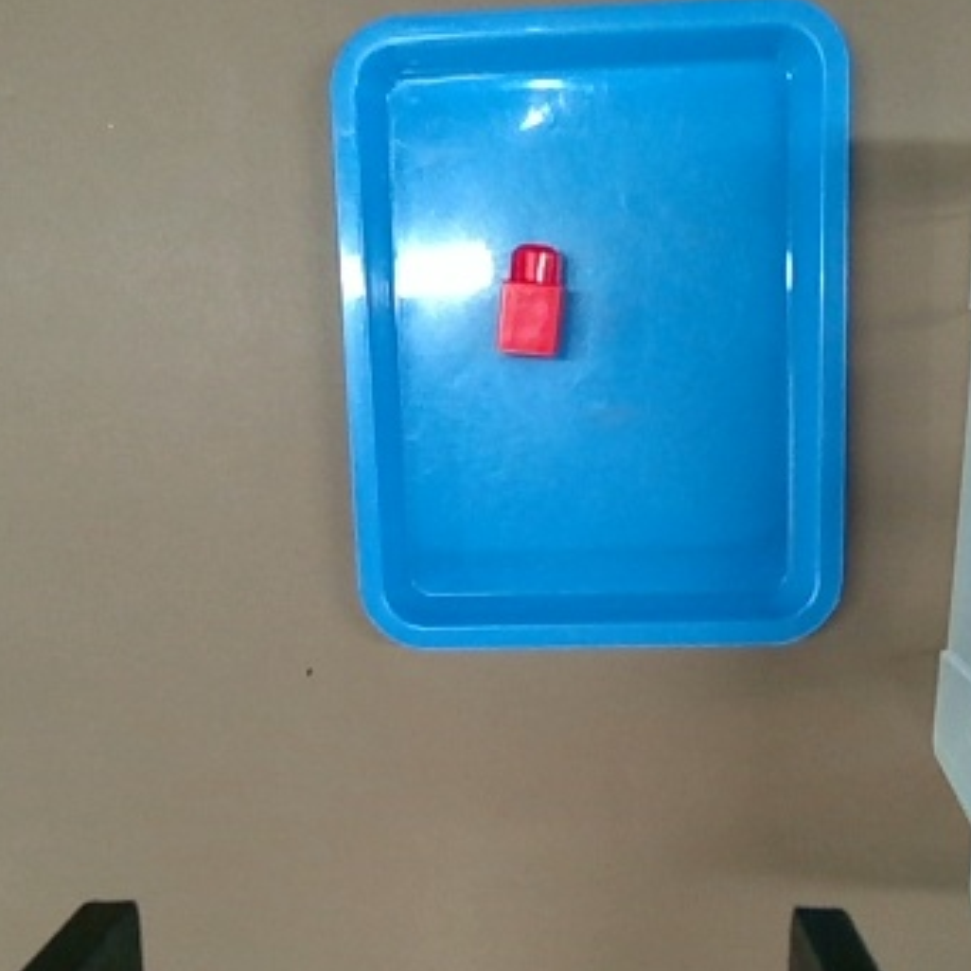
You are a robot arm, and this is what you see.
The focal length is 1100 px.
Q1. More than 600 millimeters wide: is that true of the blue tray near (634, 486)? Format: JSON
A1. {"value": false}

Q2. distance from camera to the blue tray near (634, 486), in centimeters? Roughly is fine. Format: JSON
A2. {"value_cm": 62}

